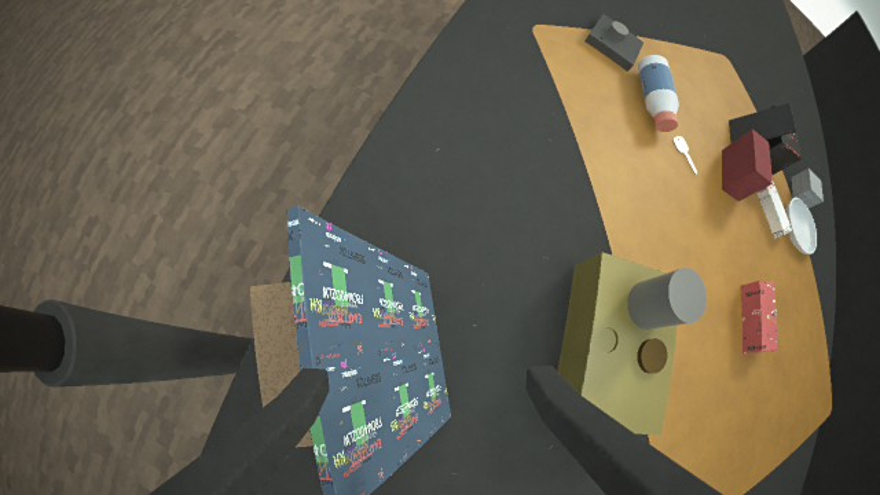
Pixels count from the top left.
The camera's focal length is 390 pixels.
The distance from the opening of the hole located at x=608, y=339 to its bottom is 4 mm.
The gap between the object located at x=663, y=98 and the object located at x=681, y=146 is 19 mm.
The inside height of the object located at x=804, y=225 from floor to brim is 12 mm.
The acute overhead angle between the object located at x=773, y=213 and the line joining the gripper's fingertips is 73 deg.
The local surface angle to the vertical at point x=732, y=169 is 0 deg.
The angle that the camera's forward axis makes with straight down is 18 deg.
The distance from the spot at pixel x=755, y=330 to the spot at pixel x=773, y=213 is 194 mm.
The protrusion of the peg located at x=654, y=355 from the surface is 6 mm.
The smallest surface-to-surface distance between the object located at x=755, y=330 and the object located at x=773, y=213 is 104 mm.
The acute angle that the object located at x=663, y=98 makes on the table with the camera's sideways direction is 84 deg.
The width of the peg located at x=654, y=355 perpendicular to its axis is 31 mm.
